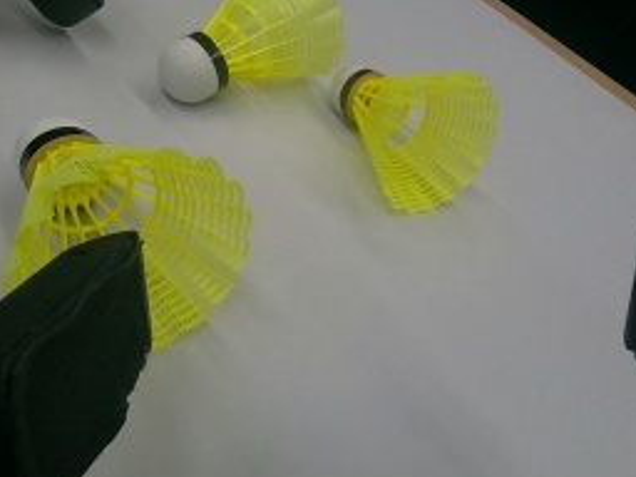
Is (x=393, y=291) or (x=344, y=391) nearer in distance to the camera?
(x=344, y=391)

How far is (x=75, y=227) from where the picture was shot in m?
0.18

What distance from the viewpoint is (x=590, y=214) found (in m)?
0.29

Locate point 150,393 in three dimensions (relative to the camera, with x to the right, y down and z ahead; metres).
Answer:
(-0.046, 0.043, 0.153)

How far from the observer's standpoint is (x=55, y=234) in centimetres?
17.2

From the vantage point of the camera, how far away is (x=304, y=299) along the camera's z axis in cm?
19.1

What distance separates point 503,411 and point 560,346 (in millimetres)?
47

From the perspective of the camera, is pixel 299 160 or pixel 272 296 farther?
pixel 299 160

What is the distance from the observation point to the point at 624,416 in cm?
20.0

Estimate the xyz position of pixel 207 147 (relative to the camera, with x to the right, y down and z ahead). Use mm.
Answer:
(-46, -38, 227)

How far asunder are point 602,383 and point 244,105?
0.19m

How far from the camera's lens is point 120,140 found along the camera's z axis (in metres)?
0.21

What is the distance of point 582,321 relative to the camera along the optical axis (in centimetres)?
22.7

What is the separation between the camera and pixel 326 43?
0.26 metres

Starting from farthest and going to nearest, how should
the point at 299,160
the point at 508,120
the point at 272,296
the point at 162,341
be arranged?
1. the point at 508,120
2. the point at 299,160
3. the point at 272,296
4. the point at 162,341

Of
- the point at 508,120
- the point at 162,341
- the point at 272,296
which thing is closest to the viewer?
the point at 162,341

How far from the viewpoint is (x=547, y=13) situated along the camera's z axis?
1.82 m

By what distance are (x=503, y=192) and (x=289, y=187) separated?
0.386ft

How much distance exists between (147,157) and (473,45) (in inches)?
12.57

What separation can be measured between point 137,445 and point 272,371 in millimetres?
43

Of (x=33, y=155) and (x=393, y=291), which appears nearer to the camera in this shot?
(x=33, y=155)

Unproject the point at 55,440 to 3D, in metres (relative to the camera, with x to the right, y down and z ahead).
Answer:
(-0.030, 0.023, 0.063)

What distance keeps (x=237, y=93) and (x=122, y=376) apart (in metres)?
0.20
